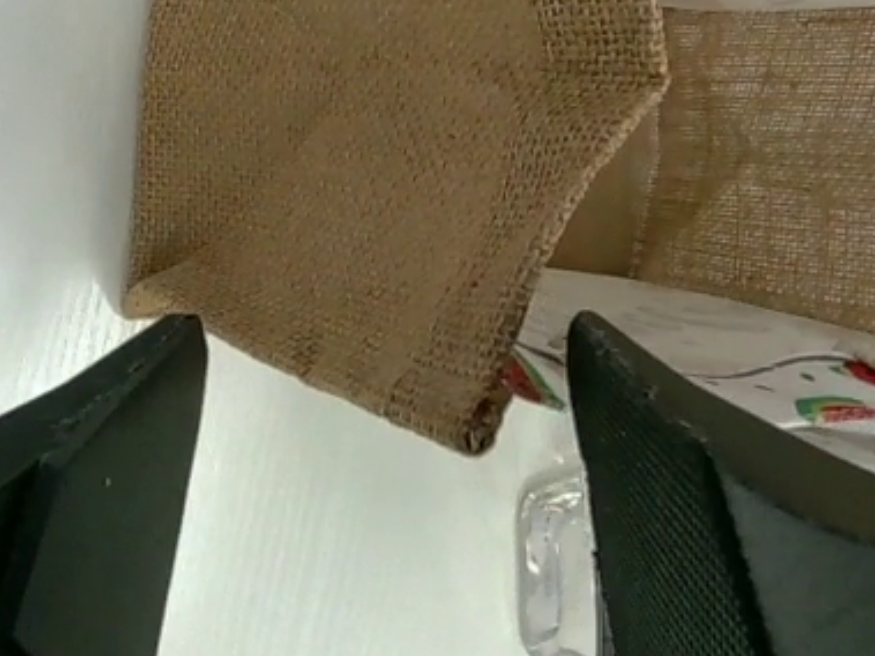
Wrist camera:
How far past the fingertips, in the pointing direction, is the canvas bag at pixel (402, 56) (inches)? About 2.7 in
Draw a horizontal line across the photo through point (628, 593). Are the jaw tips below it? No
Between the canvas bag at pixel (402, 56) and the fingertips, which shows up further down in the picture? The fingertips
